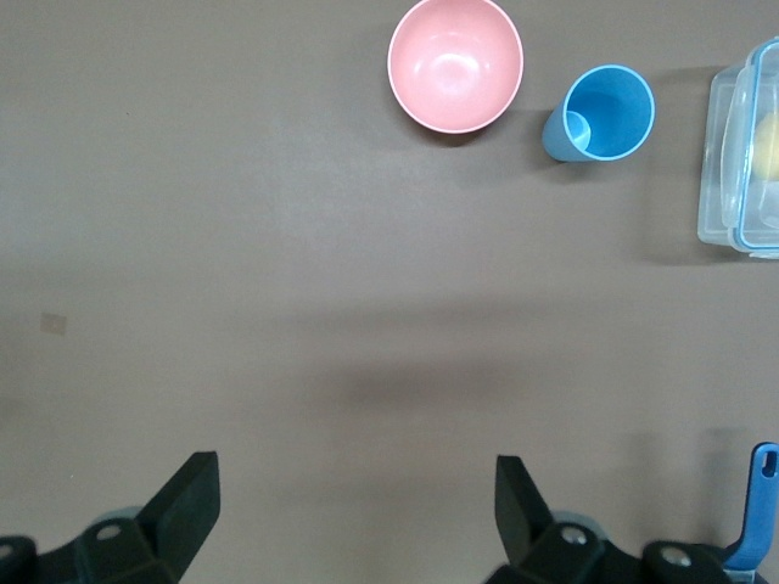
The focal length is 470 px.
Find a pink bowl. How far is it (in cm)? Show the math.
Position in the image: (455, 61)
Endpoints: (388, 66), (522, 66)
Apparent span = 522 − 388 = 134 px
Physical span ≈ 13.5 cm
Depth = focal length × physical span ÷ apparent span = 470 × 13.5 ÷ 134 = 47.4 cm
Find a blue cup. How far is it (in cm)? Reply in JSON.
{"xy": [604, 118], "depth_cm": 49.1}
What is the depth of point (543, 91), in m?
0.521
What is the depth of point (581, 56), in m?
0.516
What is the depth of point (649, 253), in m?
0.544
